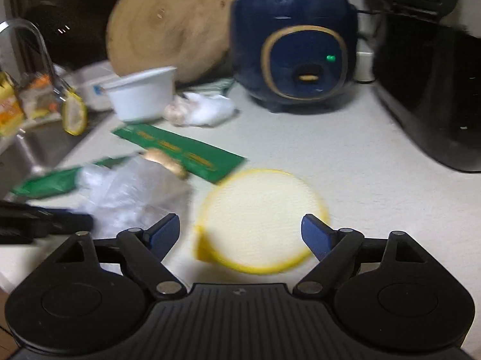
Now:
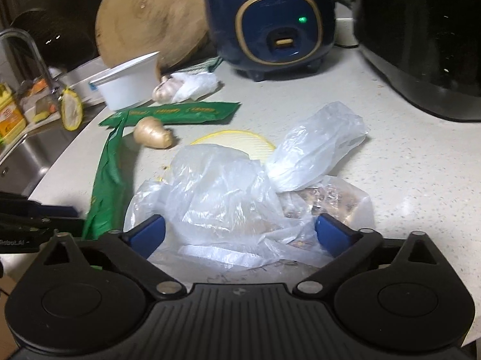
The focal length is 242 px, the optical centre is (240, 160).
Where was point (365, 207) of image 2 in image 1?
hidden
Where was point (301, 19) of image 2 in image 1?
[328, 57]
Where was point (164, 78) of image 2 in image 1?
[179, 97]
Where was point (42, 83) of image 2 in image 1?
[45, 80]
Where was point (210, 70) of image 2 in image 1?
[224, 92]
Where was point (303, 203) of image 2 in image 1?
hidden
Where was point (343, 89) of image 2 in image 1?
[359, 131]
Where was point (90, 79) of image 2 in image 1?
[99, 85]
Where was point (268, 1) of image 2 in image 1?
[299, 35]
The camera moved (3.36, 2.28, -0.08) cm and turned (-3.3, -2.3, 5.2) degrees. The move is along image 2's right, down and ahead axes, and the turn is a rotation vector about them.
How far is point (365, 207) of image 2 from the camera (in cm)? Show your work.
Match in image 1: hidden, so can't triangulate
Depth ≈ 13.8 cm
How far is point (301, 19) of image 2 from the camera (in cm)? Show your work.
Match in image 1: (328, 57)
Lens distortion: too large to triangulate
Depth ≈ 26.9 cm
